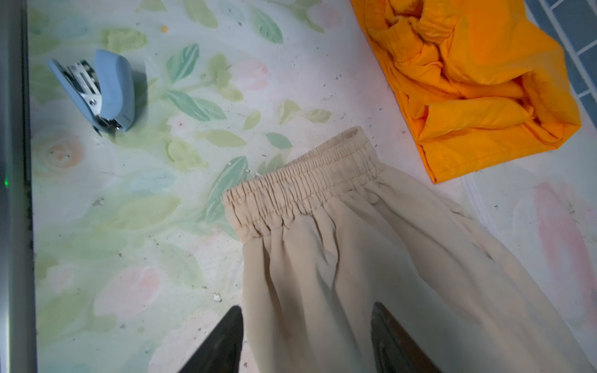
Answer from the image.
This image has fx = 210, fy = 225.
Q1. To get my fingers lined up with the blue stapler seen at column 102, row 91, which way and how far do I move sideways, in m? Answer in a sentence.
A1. Compared with the fingertips, the blue stapler seen at column 102, row 91 sits off to the side by 0.155 meters to the left.

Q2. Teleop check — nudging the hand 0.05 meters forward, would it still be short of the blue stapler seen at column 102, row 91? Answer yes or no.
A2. yes

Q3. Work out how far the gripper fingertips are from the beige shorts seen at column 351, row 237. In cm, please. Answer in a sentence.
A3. Right now, the beige shorts seen at column 351, row 237 is 9.9 centimeters from the gripper tips.

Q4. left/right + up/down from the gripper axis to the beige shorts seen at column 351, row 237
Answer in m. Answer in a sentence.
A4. The sideways and vertical offset from the gripper's axis to the beige shorts seen at column 351, row 237 is 0.044 meters to the right and 0.027 meters down.

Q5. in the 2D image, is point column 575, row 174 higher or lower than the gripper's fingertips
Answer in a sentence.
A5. Point column 575, row 174 is higher in the 2D image.

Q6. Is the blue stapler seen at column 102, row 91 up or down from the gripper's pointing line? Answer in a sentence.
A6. For pointing at the blue stapler seen at column 102, row 91, the required vertical shift in the tool frame is up.

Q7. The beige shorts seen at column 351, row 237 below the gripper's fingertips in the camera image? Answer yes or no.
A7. No.

